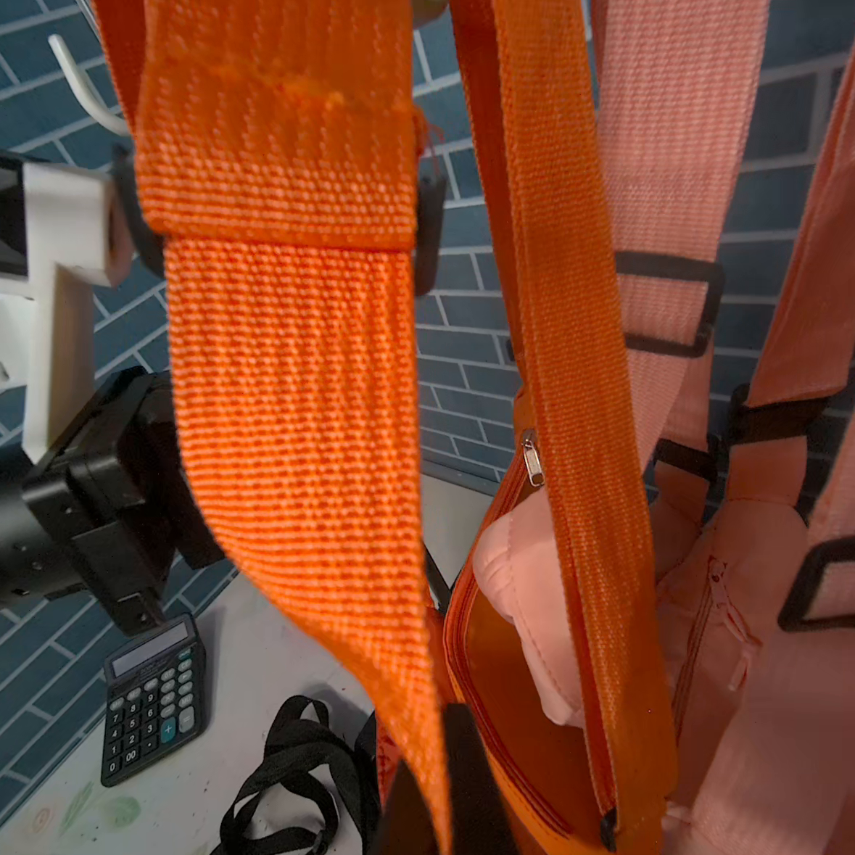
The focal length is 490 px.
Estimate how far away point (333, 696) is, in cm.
52.1
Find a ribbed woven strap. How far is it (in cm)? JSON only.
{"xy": [276, 111], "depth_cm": 6.4}
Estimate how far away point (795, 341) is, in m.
0.210
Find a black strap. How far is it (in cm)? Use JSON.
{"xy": [301, 742], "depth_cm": 44.0}
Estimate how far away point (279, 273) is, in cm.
6.4
